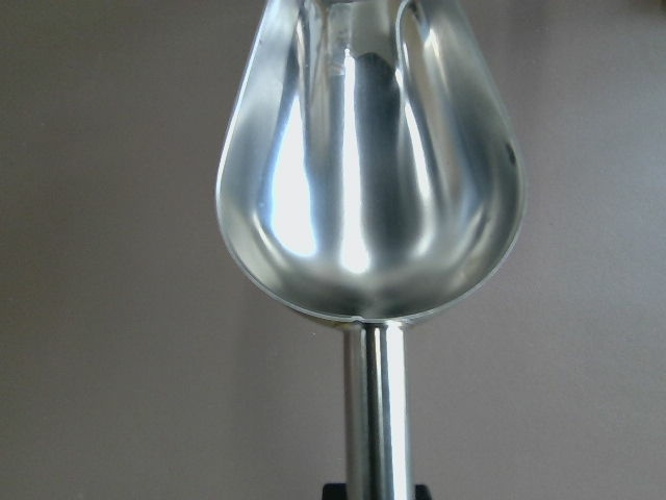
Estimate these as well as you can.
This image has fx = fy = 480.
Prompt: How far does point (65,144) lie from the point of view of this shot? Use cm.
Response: 31.3 centimeters

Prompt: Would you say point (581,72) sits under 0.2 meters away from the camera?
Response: No

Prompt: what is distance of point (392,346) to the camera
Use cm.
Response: 11.8 centimeters

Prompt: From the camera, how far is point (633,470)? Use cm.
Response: 33.0 centimeters

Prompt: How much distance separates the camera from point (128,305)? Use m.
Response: 0.315 meters

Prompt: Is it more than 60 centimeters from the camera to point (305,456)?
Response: No

